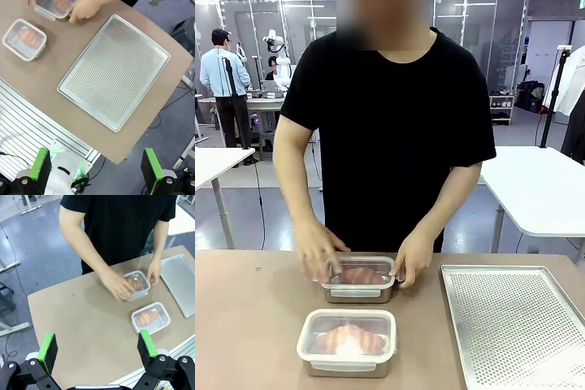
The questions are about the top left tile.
Tell me the width of the tray at pixel (x=114, y=71) in the real world. [cm] Approx. 30.7 cm.
what depth is the tray at pixel (x=114, y=71) at
[cm] Approx. 64.7 cm.
